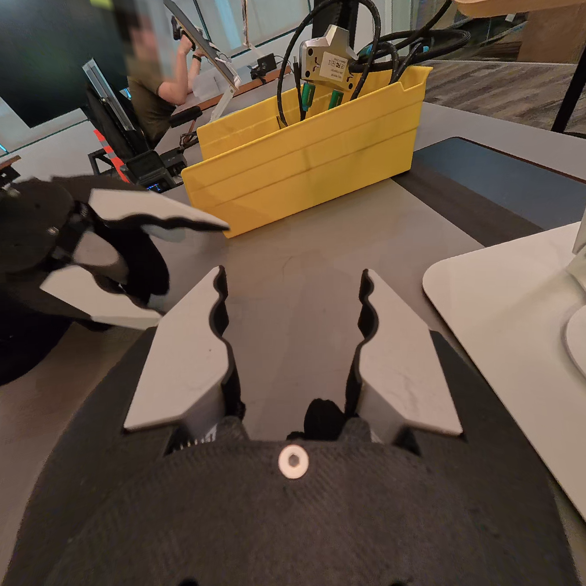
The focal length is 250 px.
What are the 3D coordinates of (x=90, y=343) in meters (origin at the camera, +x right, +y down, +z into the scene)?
(-0.231, 0.057, 0.280)

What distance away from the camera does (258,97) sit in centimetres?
119.1

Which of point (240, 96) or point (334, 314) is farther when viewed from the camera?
point (240, 96)

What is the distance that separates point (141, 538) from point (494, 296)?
0.220 meters

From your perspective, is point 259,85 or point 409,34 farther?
point 259,85

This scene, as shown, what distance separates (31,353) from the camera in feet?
0.910

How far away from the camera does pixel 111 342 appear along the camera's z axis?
10.61 inches

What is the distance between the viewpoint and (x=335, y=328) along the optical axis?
0.201 meters

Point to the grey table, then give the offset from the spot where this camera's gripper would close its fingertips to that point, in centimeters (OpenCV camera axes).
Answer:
(317, 253), offset (2.6, -2.8, 11.8)

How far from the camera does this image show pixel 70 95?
104.00 inches

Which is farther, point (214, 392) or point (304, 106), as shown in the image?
point (304, 106)

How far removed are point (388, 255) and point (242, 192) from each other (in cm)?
18.4

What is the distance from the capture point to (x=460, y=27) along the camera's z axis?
11.524 feet

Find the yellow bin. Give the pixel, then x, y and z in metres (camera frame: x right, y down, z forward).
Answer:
[304, 168], at (0.014, -0.148, 0.292)

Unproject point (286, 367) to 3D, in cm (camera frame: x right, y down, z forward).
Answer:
(-0.5, 5.8, 19.0)

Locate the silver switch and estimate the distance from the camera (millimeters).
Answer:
(328, 60), 347 millimeters

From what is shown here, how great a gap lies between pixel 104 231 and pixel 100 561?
9.07 inches

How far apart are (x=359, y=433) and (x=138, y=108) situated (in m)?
2.298

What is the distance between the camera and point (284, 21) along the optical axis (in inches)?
144.23

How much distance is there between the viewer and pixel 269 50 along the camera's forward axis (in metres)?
3.821
